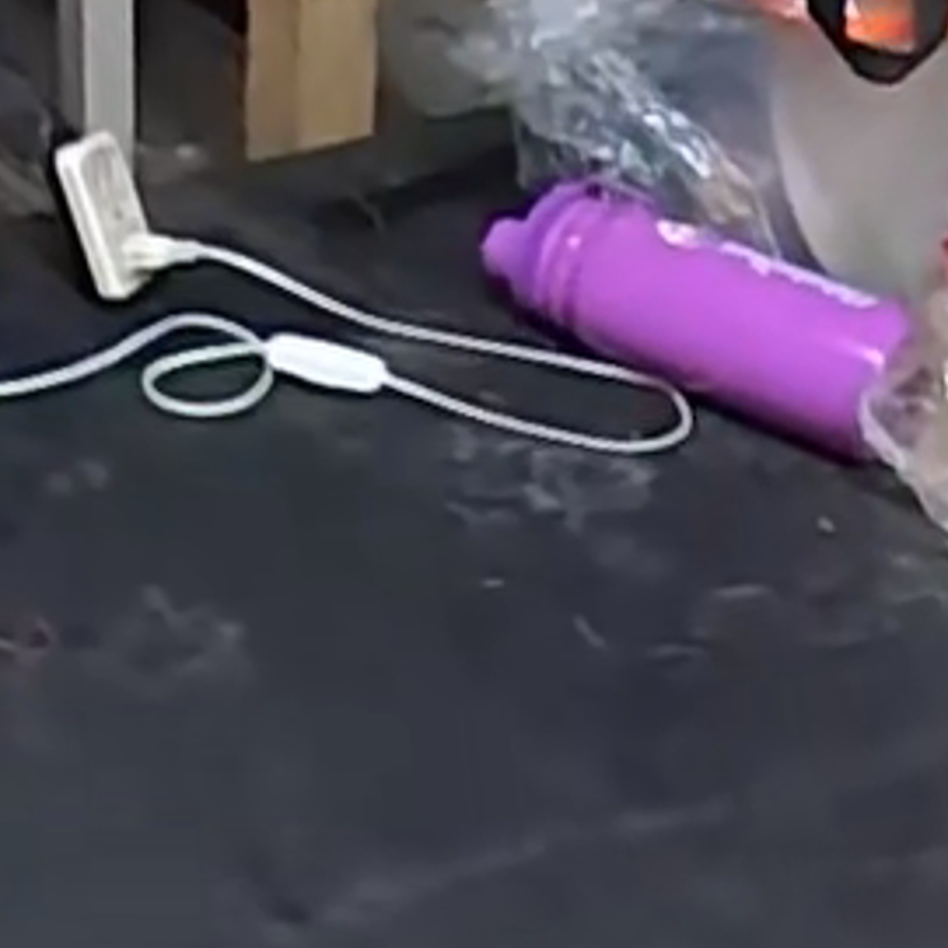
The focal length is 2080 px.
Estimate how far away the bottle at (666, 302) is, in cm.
106.3
